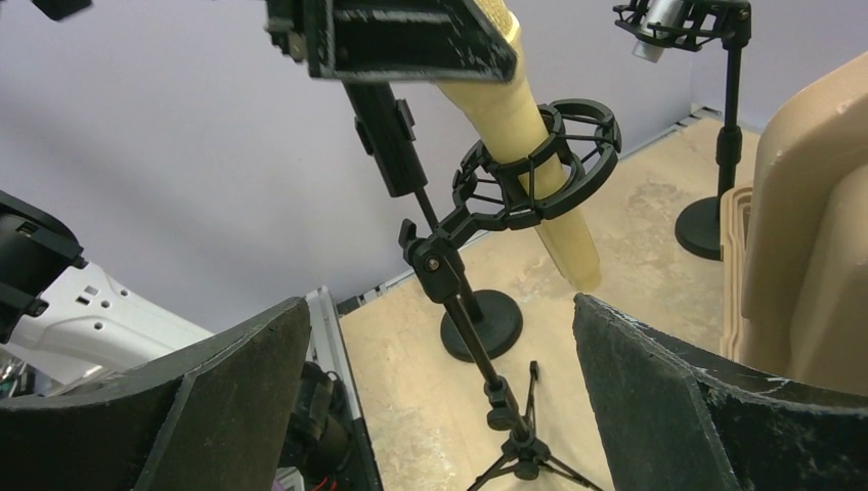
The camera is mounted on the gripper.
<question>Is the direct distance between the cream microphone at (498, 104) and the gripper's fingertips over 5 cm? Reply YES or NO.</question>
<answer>YES</answer>
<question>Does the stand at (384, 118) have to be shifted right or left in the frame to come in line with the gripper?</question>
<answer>right</answer>
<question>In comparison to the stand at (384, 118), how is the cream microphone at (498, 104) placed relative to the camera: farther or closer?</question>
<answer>closer</answer>
